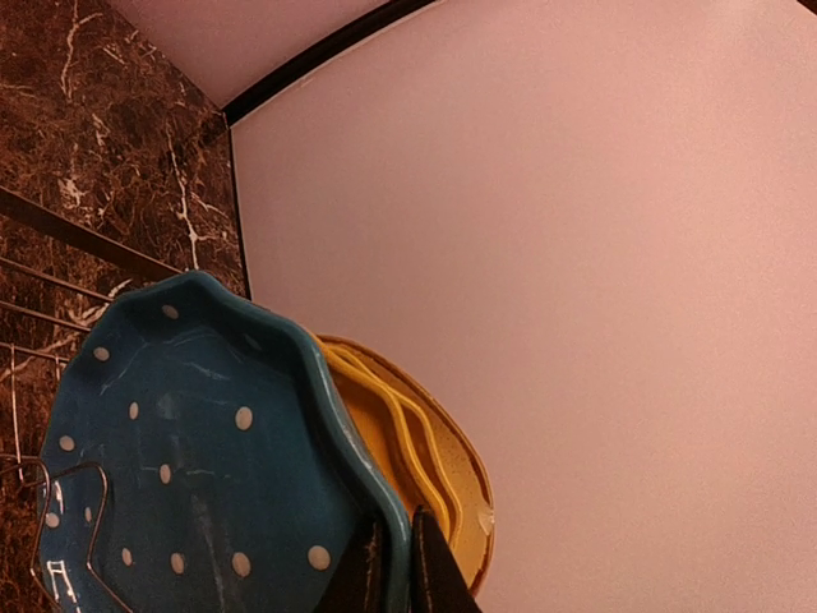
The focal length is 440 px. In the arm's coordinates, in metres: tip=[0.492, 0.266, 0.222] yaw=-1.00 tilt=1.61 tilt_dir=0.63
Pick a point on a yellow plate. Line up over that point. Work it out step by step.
Yellow plate: pixel (472, 520)
Going straight down, the gripper lands at: (286, 562)
Offset right in the image ~ 0.083 m
Offset up in the image ~ 0.068 m
Image right, in the arm's axes = (cos(yaw), sin(yaw)) = (cos(-1.00), sin(-1.00)) = (0.540, -0.841)
Image up, in the arm's axes = (-sin(yaw), cos(yaw)) = (0.841, 0.540)
Move = offset right * image right + offset up * image up = 0.083 * (0.540, -0.841) + 0.068 * (0.841, 0.540) = (0.102, -0.033) m
Goal = tip + move = (0.492, 0.266) + (0.102, -0.033) = (0.594, 0.233) m
Distance to move = sqrt(0.102**2 + (-0.033)**2) = 0.107 m
Already lined up (within 0.02 m)? 0.107 >= 0.02, so no
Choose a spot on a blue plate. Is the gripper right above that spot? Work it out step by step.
Blue plate: pixel (202, 401)
Going straight down, the gripper lands at: (286, 562)
Offset right in the image ~ -0.037 m
Offset up in the image ~ 0.045 m
Image right, in the arm's axes = (cos(yaw), sin(yaw)) = (cos(-1.00), sin(-1.00)) = (0.540, -0.841)
Image up, in the arm's axes = (-sin(yaw), cos(yaw)) = (0.841, 0.540)
Move = offset right * image right + offset up * image up = -0.037 * (0.540, -0.841) + 0.045 * (0.841, 0.540) = (0.018, 0.055) m
Goal = tip + move = (0.492, 0.266) + (0.018, 0.055) = (0.510, 0.321) m
Distance to move = sqrt(0.018**2 + 0.055**2) = 0.058 m
Lined up (within 0.02 m)? 0.058 >= 0.02, so no
